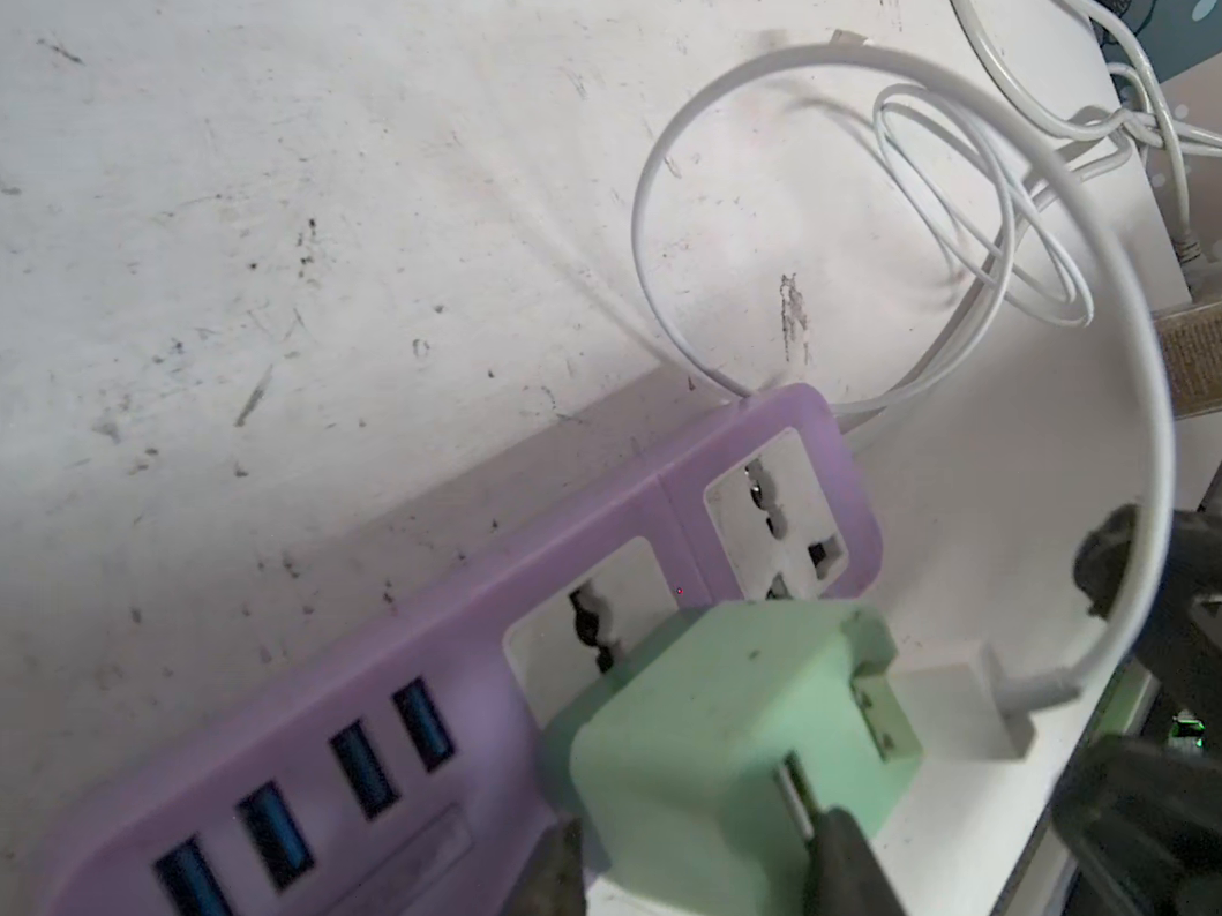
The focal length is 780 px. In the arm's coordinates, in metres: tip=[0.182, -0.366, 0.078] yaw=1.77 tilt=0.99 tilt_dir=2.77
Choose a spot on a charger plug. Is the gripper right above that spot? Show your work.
Charger plug: pixel (749, 687)
Spot straight below the gripper: (687, 850)
Offset right in the image ≈ 0.010 m
Offset up in the image ≈ 0.018 m
Image right, in the arm's axes = (cos(yaw), sin(yaw)) = (cos(1.77), sin(1.77)) = (-0.198, 0.980)
Image up, in the arm's axes = (-sin(yaw), cos(yaw)) = (-0.980, -0.198)
Move = offset right × image right + offset up × image up = 0.010 × (-0.198, 0.980) + 0.018 × (-0.980, -0.198) = (-0.020, 0.006) m
Goal = tip + move = (0.182, -0.366) + (-0.020, 0.006) = (0.162, -0.360) m
Length of the move = √((-0.020)² + 0.006²) = 0.021 m
Lined up (within 0.02 m)? 0.021 ≥ 0.02, so no
